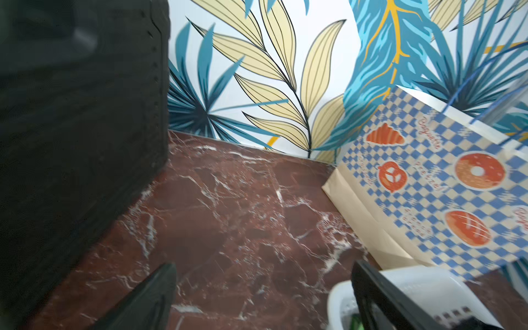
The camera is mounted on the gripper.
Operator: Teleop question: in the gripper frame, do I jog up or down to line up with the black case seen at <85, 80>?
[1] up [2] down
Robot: [1] up
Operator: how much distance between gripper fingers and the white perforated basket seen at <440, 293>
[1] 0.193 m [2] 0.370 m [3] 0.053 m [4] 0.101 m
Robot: [2] 0.370 m
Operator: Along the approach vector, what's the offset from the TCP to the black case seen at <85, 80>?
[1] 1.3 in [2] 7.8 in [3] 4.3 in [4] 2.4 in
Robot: [3] 4.3 in
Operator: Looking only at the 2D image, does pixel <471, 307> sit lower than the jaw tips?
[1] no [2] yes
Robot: [2] yes
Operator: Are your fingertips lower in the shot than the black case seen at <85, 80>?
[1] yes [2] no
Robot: [1] yes
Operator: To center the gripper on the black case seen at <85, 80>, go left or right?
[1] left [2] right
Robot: [1] left
